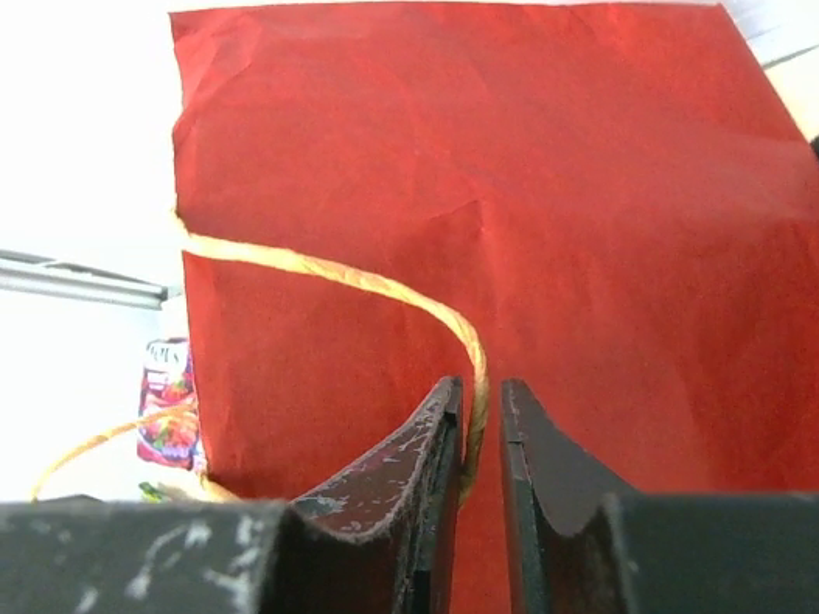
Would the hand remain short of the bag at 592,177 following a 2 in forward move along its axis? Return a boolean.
true
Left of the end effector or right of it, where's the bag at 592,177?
right
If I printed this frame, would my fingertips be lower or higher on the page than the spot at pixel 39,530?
higher
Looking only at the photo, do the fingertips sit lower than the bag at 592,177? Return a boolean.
true
